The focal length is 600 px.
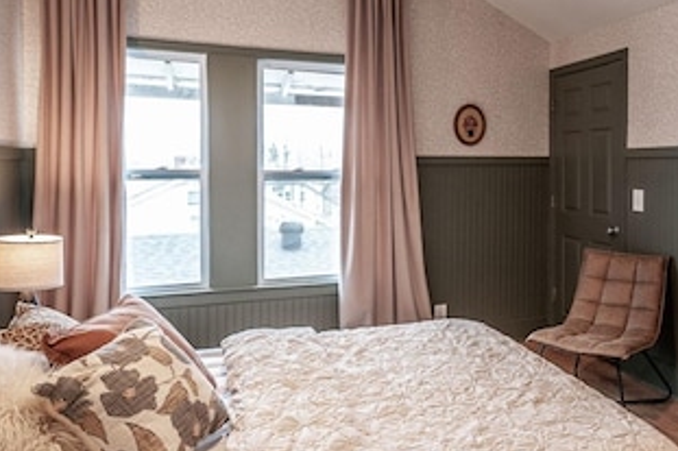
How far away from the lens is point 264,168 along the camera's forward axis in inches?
162

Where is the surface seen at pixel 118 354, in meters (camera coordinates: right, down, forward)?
(-0.58, 0.34, 1.87)

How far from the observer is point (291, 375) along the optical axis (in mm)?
2297

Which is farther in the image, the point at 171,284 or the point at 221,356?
the point at 171,284

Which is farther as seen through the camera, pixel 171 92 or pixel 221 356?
pixel 171 92

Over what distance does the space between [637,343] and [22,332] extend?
2.77 metres

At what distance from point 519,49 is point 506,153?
807mm

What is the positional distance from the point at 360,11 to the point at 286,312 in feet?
6.69

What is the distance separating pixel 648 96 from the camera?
3356 mm

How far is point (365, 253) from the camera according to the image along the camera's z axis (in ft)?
13.2

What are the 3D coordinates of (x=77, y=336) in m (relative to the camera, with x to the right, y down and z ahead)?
(-0.76, 0.32, 2.09)

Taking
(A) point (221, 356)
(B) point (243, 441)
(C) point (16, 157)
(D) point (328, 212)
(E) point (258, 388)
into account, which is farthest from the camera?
(D) point (328, 212)

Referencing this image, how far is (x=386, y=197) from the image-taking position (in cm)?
404

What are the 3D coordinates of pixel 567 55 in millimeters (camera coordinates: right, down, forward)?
(1703, -1267, 4140)

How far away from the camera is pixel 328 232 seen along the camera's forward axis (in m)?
4.30

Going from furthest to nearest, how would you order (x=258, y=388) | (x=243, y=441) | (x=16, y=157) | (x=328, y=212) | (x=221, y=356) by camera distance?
(x=328, y=212)
(x=16, y=157)
(x=221, y=356)
(x=258, y=388)
(x=243, y=441)

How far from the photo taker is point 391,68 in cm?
395

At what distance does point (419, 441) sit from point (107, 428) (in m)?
0.79

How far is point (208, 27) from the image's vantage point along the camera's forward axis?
152 inches

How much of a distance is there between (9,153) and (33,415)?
2190 millimetres

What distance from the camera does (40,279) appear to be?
9.67 ft

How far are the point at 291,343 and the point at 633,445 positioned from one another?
1482mm

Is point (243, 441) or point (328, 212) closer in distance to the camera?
point (243, 441)
